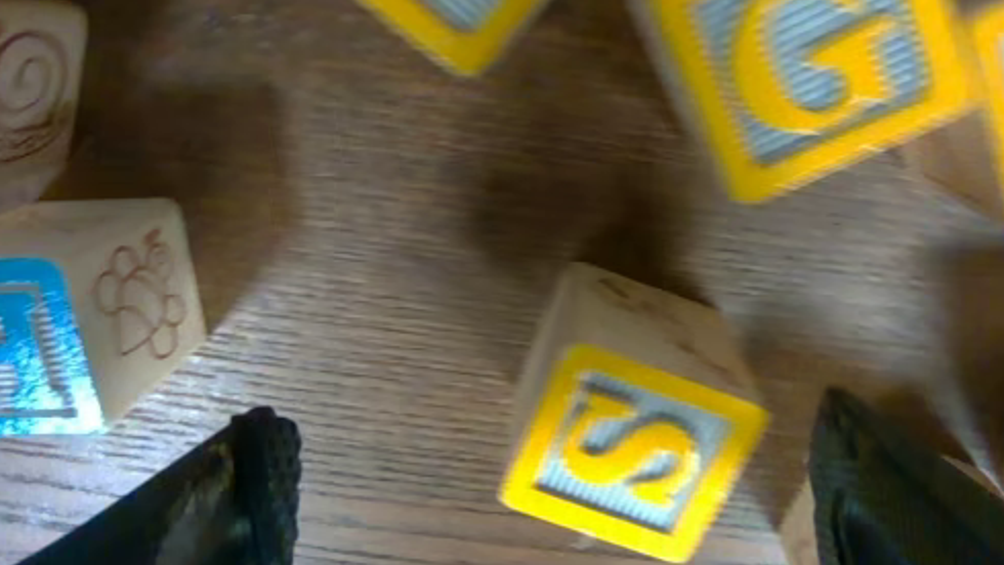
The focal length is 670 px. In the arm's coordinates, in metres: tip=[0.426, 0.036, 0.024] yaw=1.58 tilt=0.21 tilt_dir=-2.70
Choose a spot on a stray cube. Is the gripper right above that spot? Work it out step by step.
Stray cube: at (42, 308)
Spot straight below the gripper: (526, 436)
Error right in the image ~ -0.071 m
Error up in the image ~ 0.017 m
Image right, in the arm's axes = (cos(yaw), sin(yaw)) = (cos(1.58), sin(1.58)) = (-0.009, 1.000)
Image up, in the arm's axes = (-sin(yaw), cos(yaw)) = (-1.000, -0.009)
Move = error right * image right + error up * image up = -0.071 * (-0.009, 1.000) + 0.017 * (-1.000, -0.009) = (-0.016, -0.071) m
Goal = tip + move = (0.426, 0.036) + (-0.016, -0.071) = (0.410, -0.035) m
Length of the move = sqrt((-0.016)**2 + (-0.071)**2) = 0.073 m
Lined up (within 0.02 m)? 0.073 >= 0.02, so no
